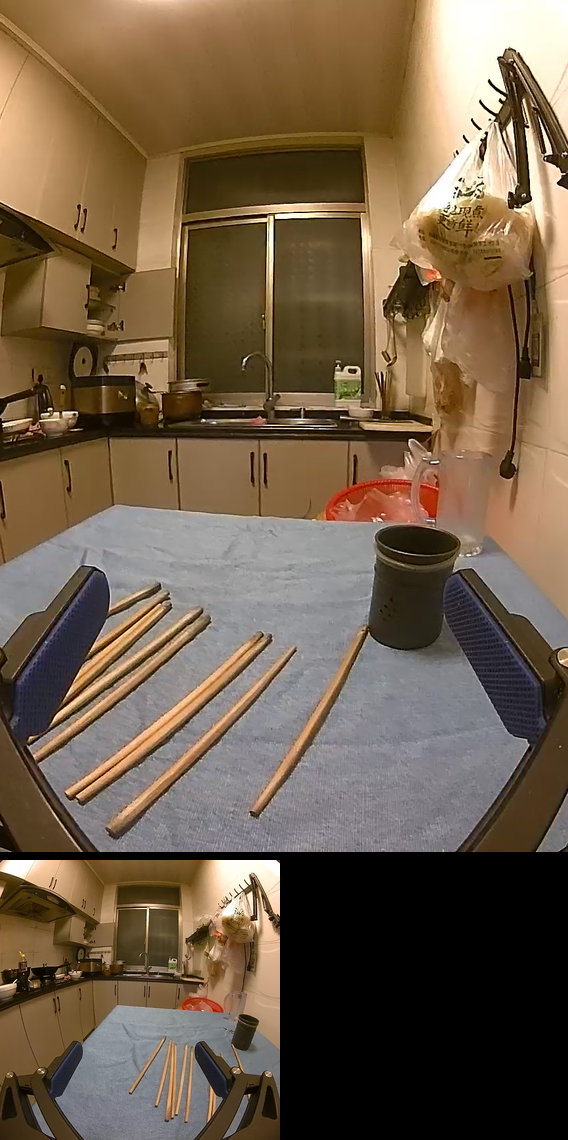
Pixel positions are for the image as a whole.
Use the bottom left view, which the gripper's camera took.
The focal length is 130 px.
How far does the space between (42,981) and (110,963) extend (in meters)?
1.306

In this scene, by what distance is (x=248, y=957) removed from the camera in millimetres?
601

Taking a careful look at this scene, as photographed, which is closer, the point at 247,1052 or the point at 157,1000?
the point at 247,1052

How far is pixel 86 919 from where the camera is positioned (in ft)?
5.361

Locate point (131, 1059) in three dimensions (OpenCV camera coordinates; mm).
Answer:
(-21, 141, 294)

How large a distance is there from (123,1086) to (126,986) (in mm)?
1449

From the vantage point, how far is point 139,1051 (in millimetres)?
328

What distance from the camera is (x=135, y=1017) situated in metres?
0.553

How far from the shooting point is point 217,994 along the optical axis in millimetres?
1093

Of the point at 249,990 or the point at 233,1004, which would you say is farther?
the point at 249,990

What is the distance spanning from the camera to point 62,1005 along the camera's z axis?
1.038m

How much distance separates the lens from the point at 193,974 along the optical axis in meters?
1.862

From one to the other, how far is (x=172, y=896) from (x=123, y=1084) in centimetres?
263.1

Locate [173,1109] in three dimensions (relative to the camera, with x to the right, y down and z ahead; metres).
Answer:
(0.055, 0.180, 0.157)

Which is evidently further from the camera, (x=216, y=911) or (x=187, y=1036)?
(x=216, y=911)

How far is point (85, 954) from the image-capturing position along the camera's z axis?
2056mm

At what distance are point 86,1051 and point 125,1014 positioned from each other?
290 mm
